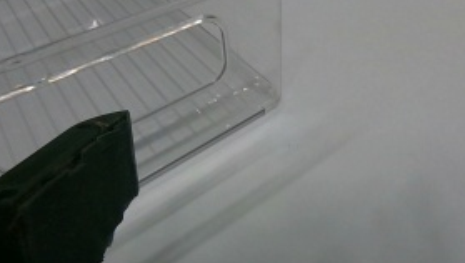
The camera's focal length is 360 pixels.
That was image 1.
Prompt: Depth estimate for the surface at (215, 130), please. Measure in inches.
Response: The photo places the surface at (215, 130) at a depth of 7.2 in.

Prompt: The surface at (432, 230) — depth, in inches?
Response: Relative to the camera, the surface at (432, 230) sits at a depth of 5.4 in.

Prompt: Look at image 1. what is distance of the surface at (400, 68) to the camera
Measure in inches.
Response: The camera is separated from the surface at (400, 68) by 7.9 in.

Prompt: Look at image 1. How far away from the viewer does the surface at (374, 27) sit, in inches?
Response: The depth of the surface at (374, 27) is 9.0 in.

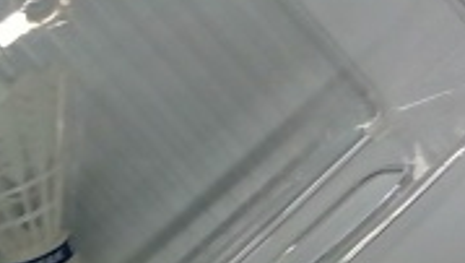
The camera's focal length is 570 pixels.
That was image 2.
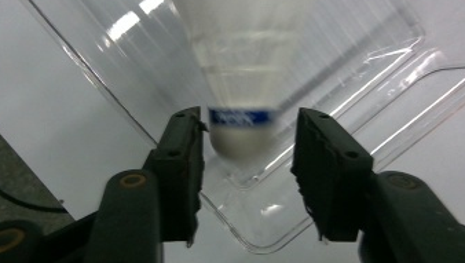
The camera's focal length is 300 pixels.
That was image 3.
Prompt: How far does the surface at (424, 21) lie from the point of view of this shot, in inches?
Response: The surface at (424, 21) lies at roughly 7.3 in from the camera.

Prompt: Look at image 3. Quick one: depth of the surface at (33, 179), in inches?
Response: From the lens, the surface at (33, 179) is about 30.6 in away.

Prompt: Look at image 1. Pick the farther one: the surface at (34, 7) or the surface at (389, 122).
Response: Comparing the surface at (34, 7) with the surface at (389, 122), the object at greater depth is the surface at (34, 7).

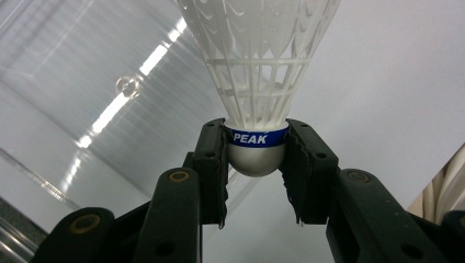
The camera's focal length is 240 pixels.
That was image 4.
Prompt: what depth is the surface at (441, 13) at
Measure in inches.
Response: Along the camera's viewing axis, the surface at (441, 13) is 9.9 in out.

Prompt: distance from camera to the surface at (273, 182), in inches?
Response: The range from the camera to the surface at (273, 182) is 9.9 in.

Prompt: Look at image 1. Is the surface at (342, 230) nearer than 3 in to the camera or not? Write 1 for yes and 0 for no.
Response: 0

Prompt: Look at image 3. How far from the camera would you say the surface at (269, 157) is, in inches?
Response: The depth of the surface at (269, 157) is 7.5 in.

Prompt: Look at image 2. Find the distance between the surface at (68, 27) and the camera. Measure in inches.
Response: The camera depth at the surface at (68, 27) is 8.4 in.

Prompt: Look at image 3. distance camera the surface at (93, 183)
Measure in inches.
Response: The range from the camera to the surface at (93, 183) is 7.4 in.

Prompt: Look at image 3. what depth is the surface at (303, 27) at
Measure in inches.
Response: Along the camera's viewing axis, the surface at (303, 27) is 7.1 in out.

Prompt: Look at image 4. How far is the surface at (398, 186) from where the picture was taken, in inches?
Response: The estimated depth of the surface at (398, 186) from the camera is 10.2 in.

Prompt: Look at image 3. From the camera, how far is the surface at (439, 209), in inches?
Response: The depth of the surface at (439, 209) is 2.4 in.

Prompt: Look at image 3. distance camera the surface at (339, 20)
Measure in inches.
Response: Seen from the camera, the surface at (339, 20) lies at a depth of 7.1 in.

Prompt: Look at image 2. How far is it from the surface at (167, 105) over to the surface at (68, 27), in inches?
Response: From the surface at (167, 105) to the surface at (68, 27) it is 1.9 in.

